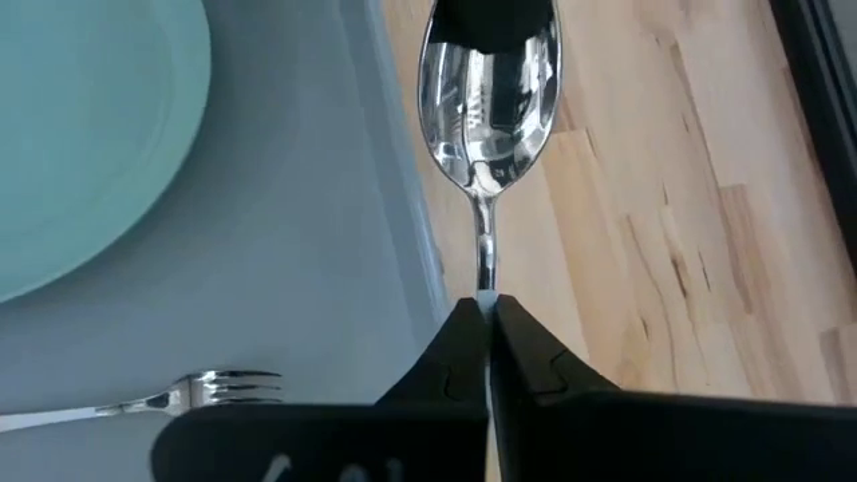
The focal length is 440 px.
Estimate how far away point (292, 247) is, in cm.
24.6
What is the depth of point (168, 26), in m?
0.24
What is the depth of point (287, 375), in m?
0.23
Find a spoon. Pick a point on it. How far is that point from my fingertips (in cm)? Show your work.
Where the fingertips would meet: at (476, 318), depth ≈ 10.9 cm
Spoon: at (489, 93), depth ≈ 9.4 cm
Ahead = object depth − fingertip depth = 9.4 − 10.9 = -1.5 cm
Right of the fingertips ≈ 0.1 cm
Down from the fingertips ≈ -5.2 cm
Total distance = √(ahead² + right² + down²) = √((-1.5)² + 0.1² + (-5.2)²) = 5.4 cm
